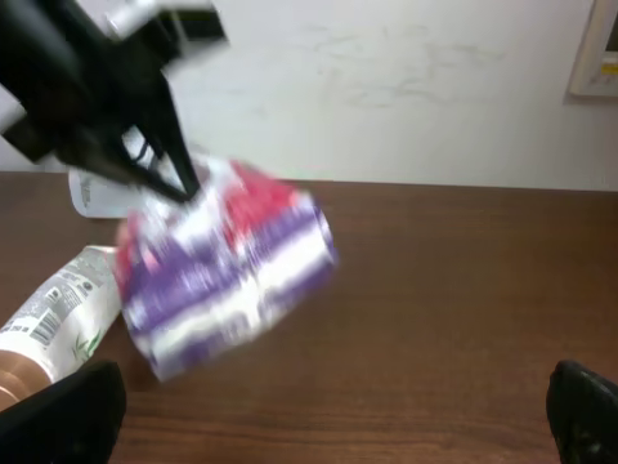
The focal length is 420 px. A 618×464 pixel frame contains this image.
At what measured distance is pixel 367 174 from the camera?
62.9 centimetres

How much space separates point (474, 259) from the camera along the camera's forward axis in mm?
452

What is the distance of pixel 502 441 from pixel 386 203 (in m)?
0.356

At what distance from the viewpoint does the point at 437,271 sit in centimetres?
43.0

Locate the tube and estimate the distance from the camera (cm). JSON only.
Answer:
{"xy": [44, 328], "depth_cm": 27.6}

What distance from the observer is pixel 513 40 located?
52.8 centimetres

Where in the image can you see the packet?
[224, 263]

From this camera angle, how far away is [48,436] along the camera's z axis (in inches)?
2.93

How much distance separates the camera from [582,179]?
62.1 cm

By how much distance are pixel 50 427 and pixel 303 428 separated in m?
0.223

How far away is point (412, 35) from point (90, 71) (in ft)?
1.473

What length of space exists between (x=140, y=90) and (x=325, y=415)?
0.229 m

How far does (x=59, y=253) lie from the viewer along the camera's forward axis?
1.481 ft

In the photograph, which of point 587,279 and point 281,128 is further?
point 281,128

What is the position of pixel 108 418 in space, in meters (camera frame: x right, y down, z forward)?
(-0.043, 0.040, 0.092)

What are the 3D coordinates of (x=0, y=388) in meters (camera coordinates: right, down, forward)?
(-0.167, 0.085, 0.233)

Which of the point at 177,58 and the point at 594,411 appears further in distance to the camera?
the point at 177,58

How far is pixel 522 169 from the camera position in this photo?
2.024ft

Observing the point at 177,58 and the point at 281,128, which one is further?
the point at 281,128
